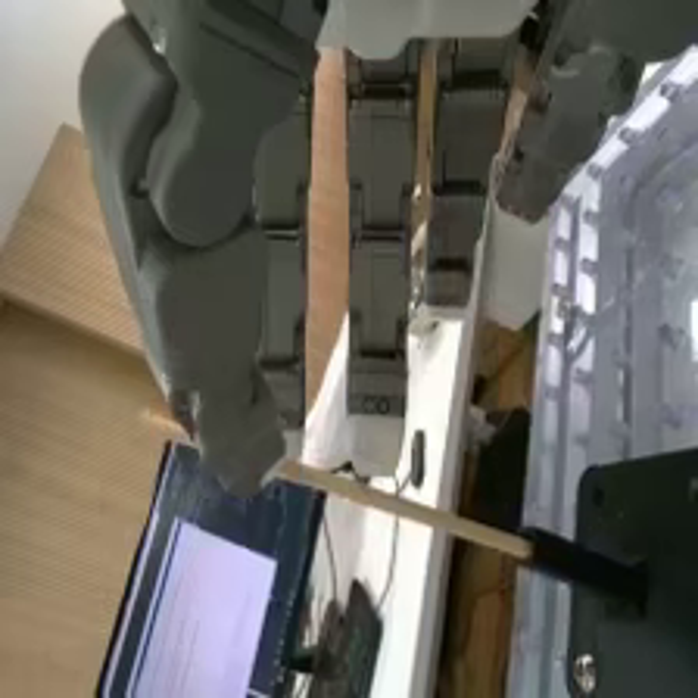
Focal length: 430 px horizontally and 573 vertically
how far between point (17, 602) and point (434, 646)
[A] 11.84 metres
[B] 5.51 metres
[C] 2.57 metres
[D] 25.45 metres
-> C
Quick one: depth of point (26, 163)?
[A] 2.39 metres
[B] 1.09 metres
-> A
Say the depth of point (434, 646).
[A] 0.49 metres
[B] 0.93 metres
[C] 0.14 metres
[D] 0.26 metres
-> A
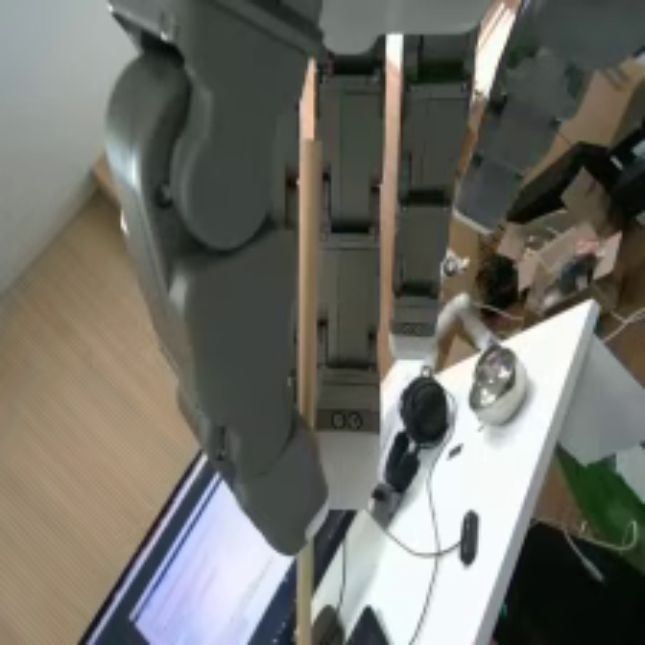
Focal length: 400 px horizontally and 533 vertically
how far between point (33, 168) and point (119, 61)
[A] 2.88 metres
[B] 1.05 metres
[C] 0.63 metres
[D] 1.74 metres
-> C
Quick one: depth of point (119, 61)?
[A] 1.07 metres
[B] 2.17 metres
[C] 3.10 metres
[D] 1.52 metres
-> B
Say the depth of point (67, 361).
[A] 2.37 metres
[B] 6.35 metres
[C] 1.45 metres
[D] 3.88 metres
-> A
